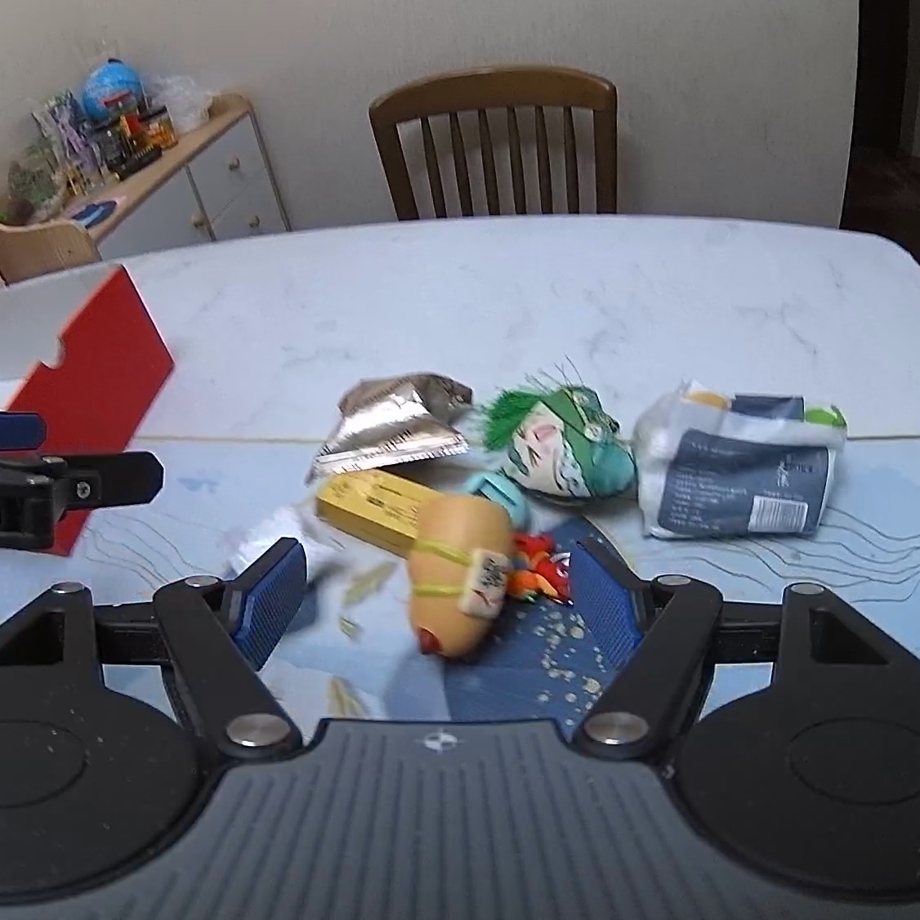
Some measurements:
What would you say the width of the tan bread-shaped toy is?
=> 4 centimetres, roughly.
What's the physical length of the tan bread-shaped toy?
=> It comes to about 8 centimetres.
